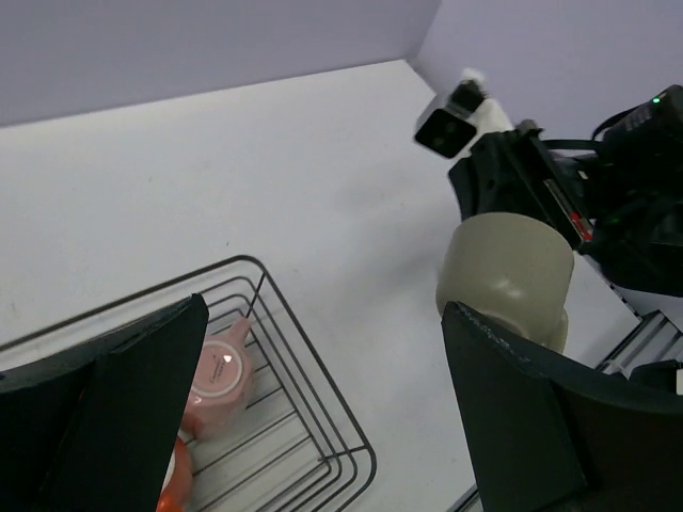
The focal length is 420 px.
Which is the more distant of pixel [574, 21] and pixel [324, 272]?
pixel [574, 21]
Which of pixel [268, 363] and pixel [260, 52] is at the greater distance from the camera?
pixel [260, 52]
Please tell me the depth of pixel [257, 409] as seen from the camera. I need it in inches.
18.4 inches
